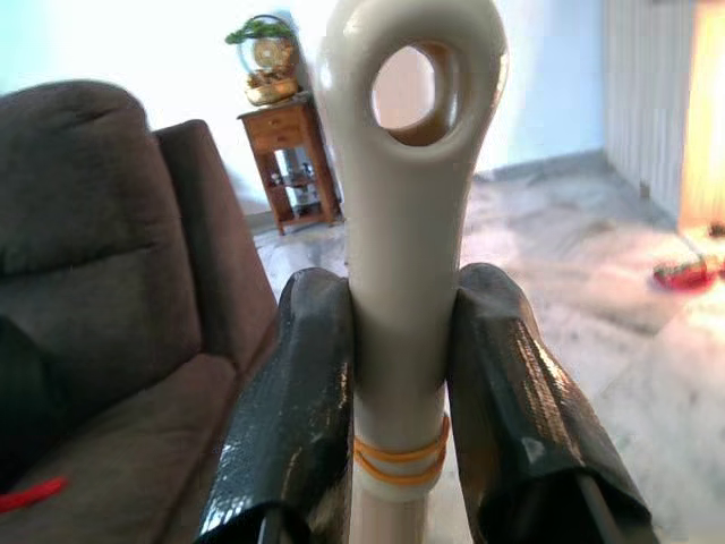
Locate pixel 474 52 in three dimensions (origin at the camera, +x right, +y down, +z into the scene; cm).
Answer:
(1.4, -2.9, 6.2)

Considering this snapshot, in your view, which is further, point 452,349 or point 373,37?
point 452,349

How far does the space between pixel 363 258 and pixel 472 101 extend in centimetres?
2.9

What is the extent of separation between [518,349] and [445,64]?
0.042 metres

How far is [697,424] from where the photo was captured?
881 mm

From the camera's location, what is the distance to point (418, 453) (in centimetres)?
10.0

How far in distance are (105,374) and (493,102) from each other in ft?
2.527

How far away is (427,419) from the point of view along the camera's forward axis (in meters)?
0.096

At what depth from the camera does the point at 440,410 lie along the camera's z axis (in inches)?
3.87

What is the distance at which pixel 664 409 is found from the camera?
0.926 m

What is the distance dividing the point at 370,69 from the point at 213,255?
725 millimetres

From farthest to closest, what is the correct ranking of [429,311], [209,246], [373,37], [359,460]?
[209,246]
[359,460]
[429,311]
[373,37]

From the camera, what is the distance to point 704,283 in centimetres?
124.0

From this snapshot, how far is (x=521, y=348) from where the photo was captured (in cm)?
6.7

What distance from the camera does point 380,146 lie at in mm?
65

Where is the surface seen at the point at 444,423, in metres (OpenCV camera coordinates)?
(0.017, 0.034, 0.102)

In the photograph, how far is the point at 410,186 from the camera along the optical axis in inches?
2.62

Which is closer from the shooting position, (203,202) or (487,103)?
(487,103)

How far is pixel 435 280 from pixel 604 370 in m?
1.146

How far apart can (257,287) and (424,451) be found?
0.722m

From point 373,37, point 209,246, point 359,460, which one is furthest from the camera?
point 209,246

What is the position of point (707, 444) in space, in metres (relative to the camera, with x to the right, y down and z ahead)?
(0.624, 0.321, 0.843)

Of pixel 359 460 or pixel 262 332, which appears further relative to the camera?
pixel 262 332
